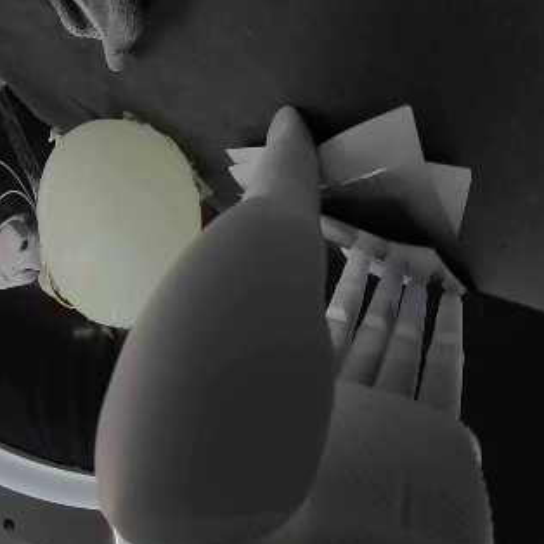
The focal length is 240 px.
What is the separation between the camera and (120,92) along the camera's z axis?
16.1cm

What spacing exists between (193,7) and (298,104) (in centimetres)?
6.1

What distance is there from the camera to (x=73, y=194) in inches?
5.83

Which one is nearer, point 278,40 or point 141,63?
point 278,40

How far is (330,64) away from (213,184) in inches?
8.43

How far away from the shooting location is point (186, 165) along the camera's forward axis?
21.4 centimetres

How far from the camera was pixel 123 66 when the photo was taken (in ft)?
0.414

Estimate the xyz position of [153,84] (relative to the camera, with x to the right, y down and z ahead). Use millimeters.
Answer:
(-85, -105, 135)

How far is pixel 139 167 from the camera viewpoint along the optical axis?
17.3cm

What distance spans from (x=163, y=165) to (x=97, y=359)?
1313 millimetres

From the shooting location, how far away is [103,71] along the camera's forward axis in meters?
0.140

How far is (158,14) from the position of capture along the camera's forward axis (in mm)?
79

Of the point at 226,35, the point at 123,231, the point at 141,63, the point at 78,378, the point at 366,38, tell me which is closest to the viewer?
the point at 366,38

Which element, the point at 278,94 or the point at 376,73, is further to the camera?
the point at 278,94

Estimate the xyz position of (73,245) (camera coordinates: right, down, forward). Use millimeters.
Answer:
(-164, -16, 156)

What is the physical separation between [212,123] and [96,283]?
145 millimetres

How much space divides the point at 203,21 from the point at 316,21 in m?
0.051

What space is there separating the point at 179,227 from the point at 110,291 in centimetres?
7.8

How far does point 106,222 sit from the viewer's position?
162mm

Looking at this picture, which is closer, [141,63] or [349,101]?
[349,101]

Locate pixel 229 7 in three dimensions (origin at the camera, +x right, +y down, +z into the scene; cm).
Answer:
(-1.7, -8.1, 6.8)

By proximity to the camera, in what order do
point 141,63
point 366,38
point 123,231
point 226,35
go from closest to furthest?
point 366,38
point 226,35
point 141,63
point 123,231

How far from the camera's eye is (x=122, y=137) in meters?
0.166
